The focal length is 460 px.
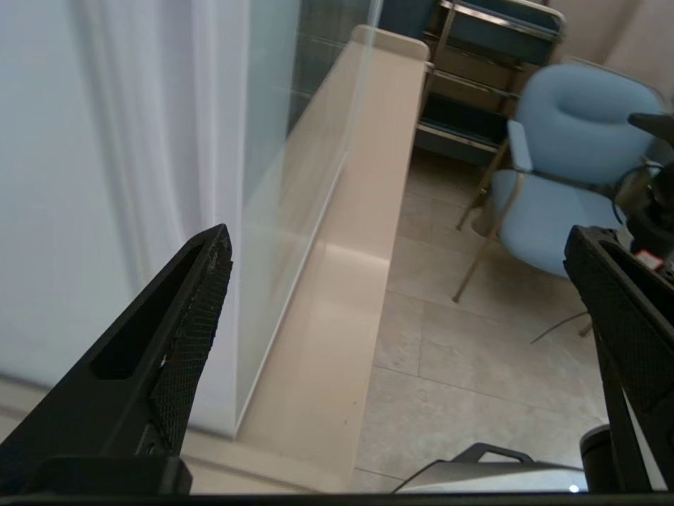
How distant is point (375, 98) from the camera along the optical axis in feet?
2.545

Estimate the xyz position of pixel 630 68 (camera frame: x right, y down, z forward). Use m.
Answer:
(1.367, -0.860, 2.040)

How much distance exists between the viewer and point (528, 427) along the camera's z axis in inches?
56.40

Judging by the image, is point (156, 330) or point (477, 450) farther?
point (477, 450)

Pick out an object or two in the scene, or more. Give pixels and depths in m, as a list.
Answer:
- blue chair (571,176): 1.733 m

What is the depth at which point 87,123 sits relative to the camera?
0.151m

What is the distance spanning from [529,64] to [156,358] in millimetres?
2307

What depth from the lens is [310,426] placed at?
340 millimetres

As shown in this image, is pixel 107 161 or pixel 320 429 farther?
pixel 320 429

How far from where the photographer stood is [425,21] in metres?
1.848

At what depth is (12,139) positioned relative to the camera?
16.2 cm

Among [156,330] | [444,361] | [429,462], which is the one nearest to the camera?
[156,330]

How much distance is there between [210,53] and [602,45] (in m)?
2.542

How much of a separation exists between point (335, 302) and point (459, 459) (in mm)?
852

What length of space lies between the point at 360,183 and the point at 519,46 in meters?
1.650

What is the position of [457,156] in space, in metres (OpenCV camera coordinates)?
(0.592, -0.475, 2.201)

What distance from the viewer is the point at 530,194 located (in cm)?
162.6

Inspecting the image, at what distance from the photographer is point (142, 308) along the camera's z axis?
0.097 metres
